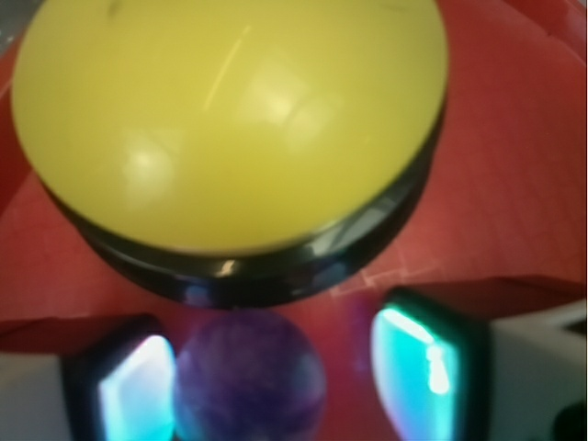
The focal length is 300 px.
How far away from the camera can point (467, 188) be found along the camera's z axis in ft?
0.25

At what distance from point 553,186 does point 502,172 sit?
0.053ft

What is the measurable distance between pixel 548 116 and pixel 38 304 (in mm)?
150

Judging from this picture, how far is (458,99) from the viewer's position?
8.2 centimetres

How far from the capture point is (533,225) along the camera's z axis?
7.5cm

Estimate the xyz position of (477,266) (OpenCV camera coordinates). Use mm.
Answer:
(50, 10, 74)

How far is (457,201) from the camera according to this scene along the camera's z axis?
0.08m

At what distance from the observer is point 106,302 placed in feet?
0.24

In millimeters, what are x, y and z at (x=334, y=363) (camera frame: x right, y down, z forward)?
(13, 32, 70)

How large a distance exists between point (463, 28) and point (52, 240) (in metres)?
0.13

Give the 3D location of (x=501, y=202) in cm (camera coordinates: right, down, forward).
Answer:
(5.9, -0.6, 7.7)

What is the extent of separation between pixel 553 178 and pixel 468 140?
0.03 meters

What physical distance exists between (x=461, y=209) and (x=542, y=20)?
2.92 inches

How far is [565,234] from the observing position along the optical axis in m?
0.07

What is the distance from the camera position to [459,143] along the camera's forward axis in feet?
0.26

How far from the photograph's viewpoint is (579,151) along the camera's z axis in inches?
3.11

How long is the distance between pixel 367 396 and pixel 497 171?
0.221 ft

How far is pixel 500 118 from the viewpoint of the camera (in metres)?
0.08
